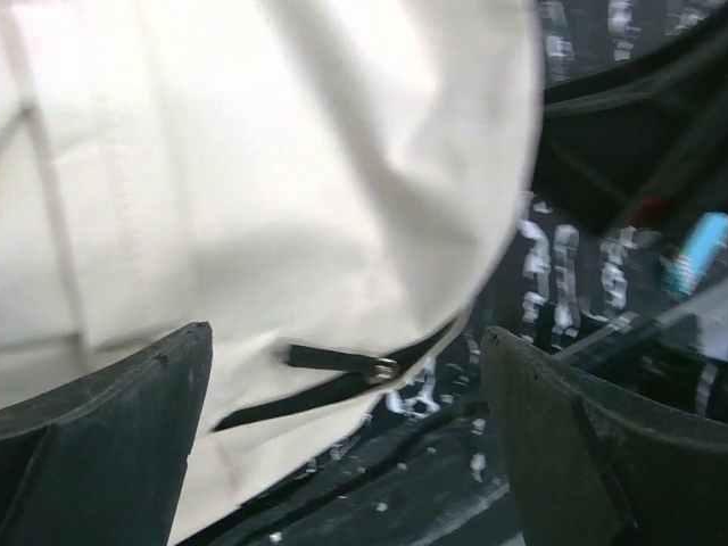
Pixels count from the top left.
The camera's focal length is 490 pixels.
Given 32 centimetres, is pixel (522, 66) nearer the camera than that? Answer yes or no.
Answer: Yes.
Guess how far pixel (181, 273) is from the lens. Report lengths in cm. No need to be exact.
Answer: Approximately 20 centimetres.
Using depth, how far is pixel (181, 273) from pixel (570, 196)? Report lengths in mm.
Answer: Approximately 171 millimetres.
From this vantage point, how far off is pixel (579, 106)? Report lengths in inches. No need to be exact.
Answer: Approximately 8 inches.
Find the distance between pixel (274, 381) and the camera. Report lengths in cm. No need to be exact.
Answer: Approximately 24 centimetres.
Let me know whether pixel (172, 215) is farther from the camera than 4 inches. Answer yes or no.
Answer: Yes.
